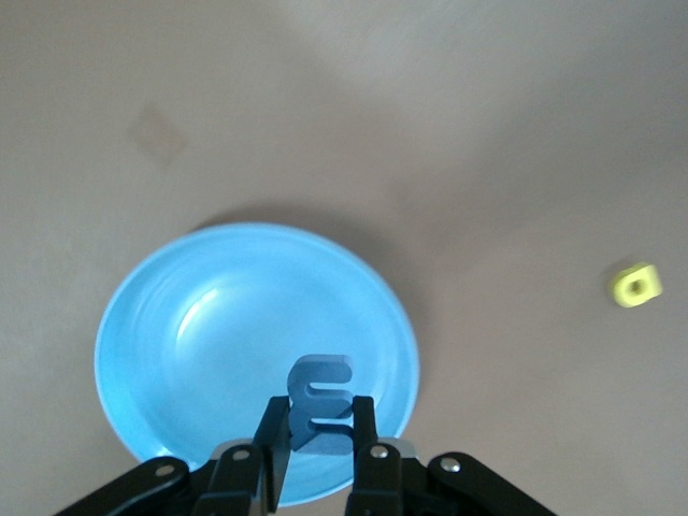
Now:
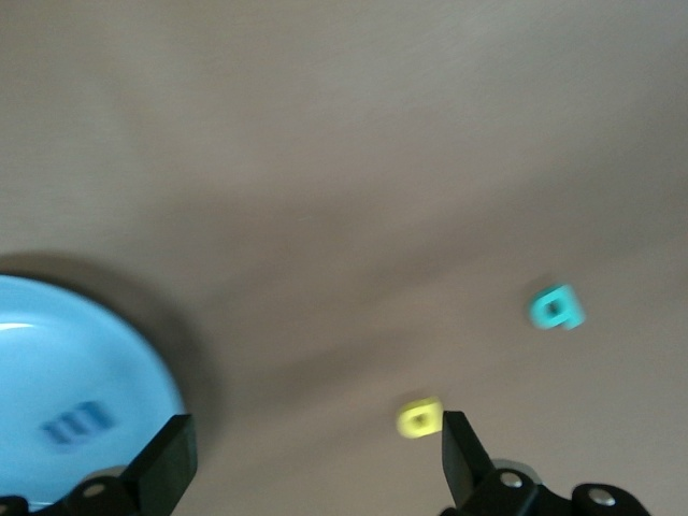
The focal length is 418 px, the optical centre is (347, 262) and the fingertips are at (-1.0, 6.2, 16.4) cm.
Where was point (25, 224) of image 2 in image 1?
[226, 179]
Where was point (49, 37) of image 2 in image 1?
out of view
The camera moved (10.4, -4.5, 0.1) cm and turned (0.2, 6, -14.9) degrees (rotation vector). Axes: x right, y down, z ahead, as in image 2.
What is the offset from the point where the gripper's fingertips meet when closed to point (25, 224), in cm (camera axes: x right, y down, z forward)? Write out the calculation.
Match in image 1: (226, 179)
Lens distortion: small
With the camera's turn undone = (226, 179) rotated by (-0.2, -6, 14.9) degrees = (204, 143)
Disparity in x = 204 - 25 = 179 px
Pixels from centre = 204 - 347 = -143 px
Depth = (focal length · move right - pixels from centre · move ahead) / disparity = (418 · 10.4 - (-143) · 0.1) / 179 = (4347.2 - (-14.3)) / 179 = 4361.5 / 179 = 24.4 cm
Right of the camera ≈ -19.0 cm
Down from the camera ≈ -2.3 cm
Offset = (right, down, depth) - fingertips = (-19.0, -2.3, 24.4) - (-1.0, 6.2, 16.4) = (-18.0, -8.5, 8.0) cm
Between the fingers? no
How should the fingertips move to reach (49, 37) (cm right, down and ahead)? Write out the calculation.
Match in image 1: out of view, so can't triangulate
Estimated depth ≈ 21.0 cm
Right of the camera ≈ -15.1 cm
Down from the camera ≈ -11.5 cm
Offset = (right, down, depth) - fingertips = (-15.1, -11.5, 21.0) - (-1.0, 6.2, 16.4) = (-14.1, -17.7, 4.6) cm
Between the fingers? no
